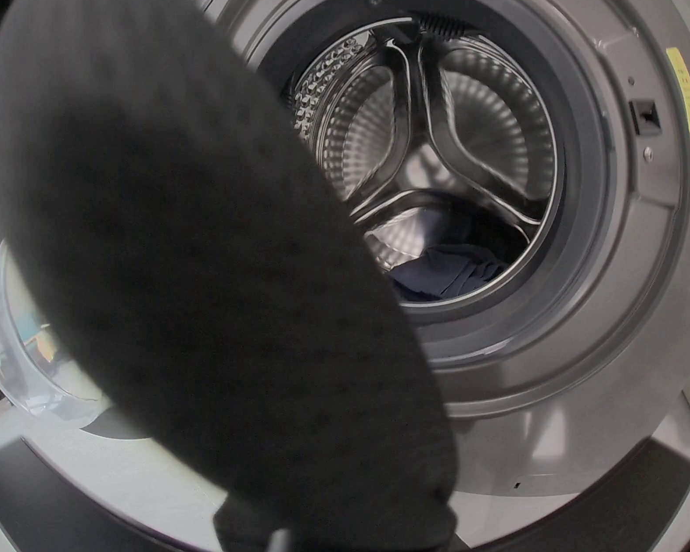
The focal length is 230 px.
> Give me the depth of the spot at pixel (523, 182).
Around 316 mm.
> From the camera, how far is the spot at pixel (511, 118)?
Around 280 mm.
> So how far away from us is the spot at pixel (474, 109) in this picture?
Around 298 mm.
